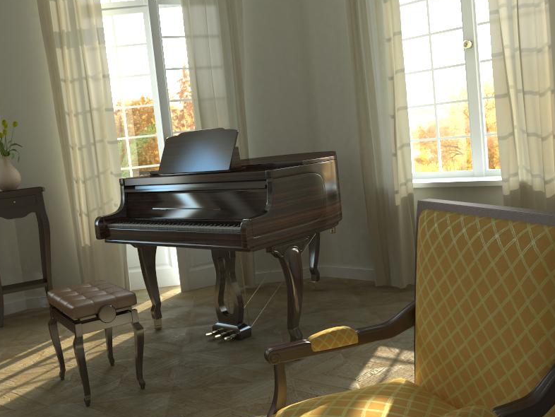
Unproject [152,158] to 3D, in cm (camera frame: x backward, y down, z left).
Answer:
(-602, -48, 121)

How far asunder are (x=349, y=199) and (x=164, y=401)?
2.81 meters

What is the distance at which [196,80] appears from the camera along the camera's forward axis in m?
5.41

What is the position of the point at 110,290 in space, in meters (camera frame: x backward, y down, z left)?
(-3.59, 0.47, 0.96)

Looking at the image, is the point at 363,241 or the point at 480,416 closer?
the point at 480,416

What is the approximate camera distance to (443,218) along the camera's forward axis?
6.11 ft

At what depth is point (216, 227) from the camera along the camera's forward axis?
145 inches

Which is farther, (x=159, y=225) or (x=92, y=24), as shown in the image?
(x=92, y=24)

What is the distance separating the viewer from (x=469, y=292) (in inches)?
67.6

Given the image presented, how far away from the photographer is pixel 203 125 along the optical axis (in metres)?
5.44

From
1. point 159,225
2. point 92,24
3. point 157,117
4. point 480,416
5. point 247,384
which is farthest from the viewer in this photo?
point 157,117

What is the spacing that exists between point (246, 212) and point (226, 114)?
205 cm

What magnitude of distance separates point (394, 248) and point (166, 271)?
7.49ft

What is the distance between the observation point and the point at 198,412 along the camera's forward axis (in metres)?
3.18

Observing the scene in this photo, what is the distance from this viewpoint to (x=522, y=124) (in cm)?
439

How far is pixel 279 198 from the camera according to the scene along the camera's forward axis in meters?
3.59

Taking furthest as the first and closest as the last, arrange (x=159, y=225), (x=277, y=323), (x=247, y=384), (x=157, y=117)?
(x=157, y=117) > (x=277, y=323) > (x=159, y=225) > (x=247, y=384)

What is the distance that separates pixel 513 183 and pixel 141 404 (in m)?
2.92

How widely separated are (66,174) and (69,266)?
0.88m

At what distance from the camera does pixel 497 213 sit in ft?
5.46

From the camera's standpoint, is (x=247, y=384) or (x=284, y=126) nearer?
(x=247, y=384)

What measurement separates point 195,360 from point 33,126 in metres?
2.92

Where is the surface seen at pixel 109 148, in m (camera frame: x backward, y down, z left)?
(-5.51, -0.54, 1.49)
